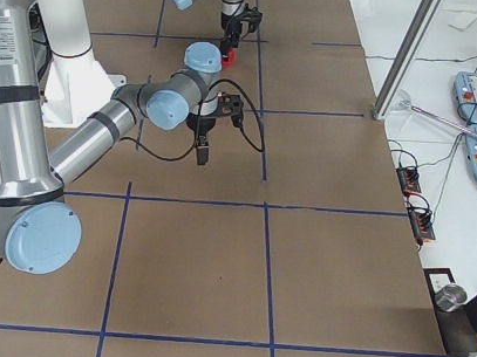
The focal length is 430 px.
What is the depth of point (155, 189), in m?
1.268
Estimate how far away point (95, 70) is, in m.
1.364
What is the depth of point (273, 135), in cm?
140.2
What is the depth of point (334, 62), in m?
1.625
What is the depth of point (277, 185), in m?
1.279
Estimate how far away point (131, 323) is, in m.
1.037
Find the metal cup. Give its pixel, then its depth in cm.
(448, 297), 108.5 cm
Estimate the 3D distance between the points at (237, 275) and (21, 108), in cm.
68.8
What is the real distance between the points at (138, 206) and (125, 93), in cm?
38.3
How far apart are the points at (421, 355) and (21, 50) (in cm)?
102.2
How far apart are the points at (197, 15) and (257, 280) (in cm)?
121.3
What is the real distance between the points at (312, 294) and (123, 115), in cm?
63.0
